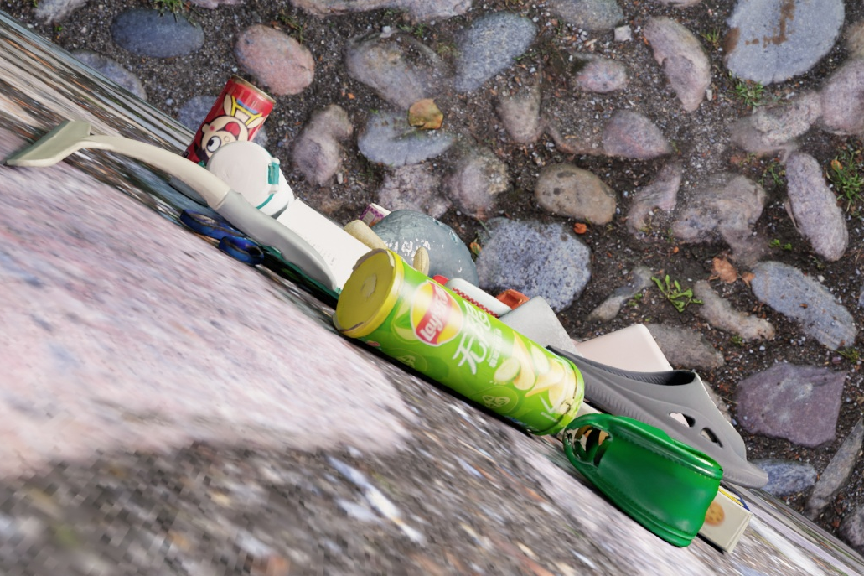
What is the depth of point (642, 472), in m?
0.59
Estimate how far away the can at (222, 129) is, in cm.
81.0
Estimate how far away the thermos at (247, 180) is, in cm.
74.8
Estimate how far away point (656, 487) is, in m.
0.76
